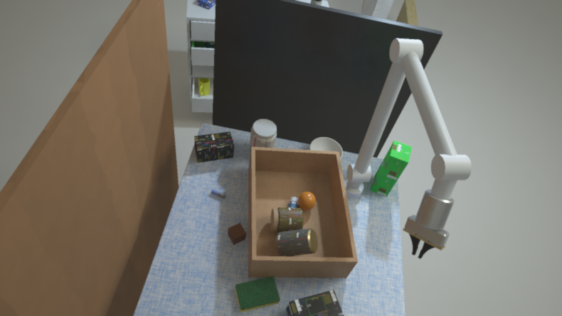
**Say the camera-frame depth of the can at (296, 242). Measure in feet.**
3.9

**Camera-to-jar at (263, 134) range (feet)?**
4.5

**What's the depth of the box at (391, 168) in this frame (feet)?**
4.5

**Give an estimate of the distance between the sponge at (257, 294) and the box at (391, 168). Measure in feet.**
1.9

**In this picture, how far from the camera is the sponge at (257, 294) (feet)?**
3.8

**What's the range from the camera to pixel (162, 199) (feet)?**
5.5

